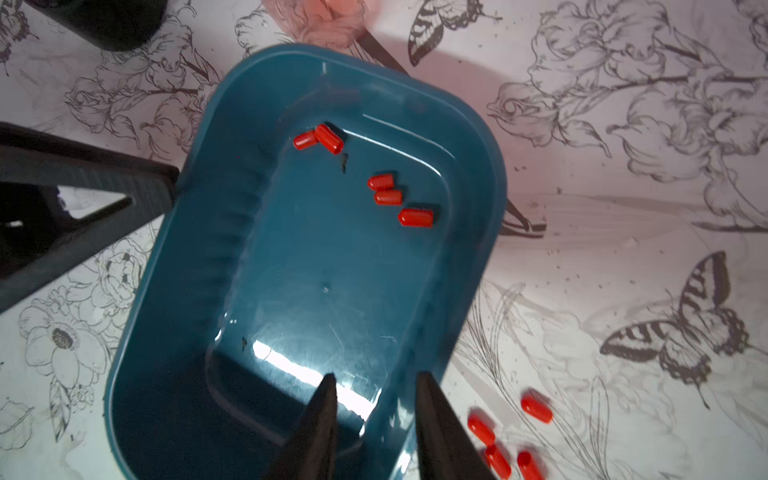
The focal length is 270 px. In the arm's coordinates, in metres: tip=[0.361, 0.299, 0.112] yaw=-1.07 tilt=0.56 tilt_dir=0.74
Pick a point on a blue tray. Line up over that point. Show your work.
Blue tray: pixel (292, 287)
Going straight down, the gripper lands at: (398, 323)
Gap right in the picture: about -0.080 m
Gap up in the picture: about 0.022 m
Picture right, in the arm's axes = (cos(yaw), sin(yaw)) = (cos(-1.07), sin(-1.07)) = (0.480, -0.877)
Picture up, in the arm's axes = (-sin(yaw), cos(yaw)) = (0.877, 0.480)
Move = gap right * picture right + gap up * picture up = -0.080 * (0.480, -0.877) + 0.022 * (0.877, 0.480) = (-0.019, 0.081) m
Goal = tip + move = (0.361, 0.299) + (-0.019, 0.081) = (0.342, 0.380) m
Length of the move = sqrt((-0.019)^2 + 0.081^2) = 0.083 m
Lined up already (within 0.02 m)? 0.083 >= 0.02, so no
